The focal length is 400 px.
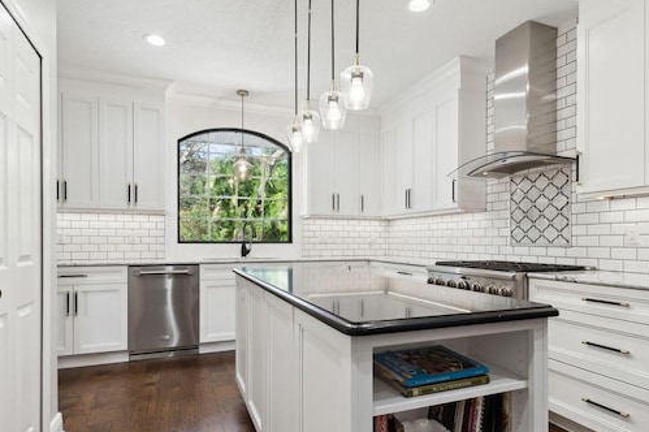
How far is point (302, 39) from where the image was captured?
326 cm

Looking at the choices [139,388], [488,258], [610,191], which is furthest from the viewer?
[488,258]

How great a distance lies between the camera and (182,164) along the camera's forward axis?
469 cm

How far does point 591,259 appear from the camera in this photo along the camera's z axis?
9.02ft

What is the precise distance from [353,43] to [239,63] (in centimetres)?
107

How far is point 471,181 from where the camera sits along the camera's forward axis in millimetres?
3697

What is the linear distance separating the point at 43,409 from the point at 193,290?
1.93 meters

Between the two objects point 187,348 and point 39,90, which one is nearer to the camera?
point 39,90

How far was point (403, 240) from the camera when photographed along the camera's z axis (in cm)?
507

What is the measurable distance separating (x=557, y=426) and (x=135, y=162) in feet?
13.5

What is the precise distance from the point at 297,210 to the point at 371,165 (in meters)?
1.09

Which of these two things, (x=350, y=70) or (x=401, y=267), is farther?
(x=401, y=267)

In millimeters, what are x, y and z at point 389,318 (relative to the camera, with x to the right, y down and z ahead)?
(177, 277, 1067)

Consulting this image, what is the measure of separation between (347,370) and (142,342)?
11.1ft

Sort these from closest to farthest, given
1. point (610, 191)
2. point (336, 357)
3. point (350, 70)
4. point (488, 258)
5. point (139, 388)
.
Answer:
point (336, 357)
point (350, 70)
point (610, 191)
point (139, 388)
point (488, 258)

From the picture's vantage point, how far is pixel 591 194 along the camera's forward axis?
253 centimetres

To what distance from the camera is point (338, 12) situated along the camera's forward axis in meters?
2.88

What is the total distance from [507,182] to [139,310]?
11.7ft

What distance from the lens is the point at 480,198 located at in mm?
3720

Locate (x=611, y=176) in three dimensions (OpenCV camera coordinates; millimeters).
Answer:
(1714, -233, 2368)

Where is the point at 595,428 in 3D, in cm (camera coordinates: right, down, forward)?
(144, 113, 206)

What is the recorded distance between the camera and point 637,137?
2235 millimetres

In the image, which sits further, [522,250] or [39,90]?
[522,250]
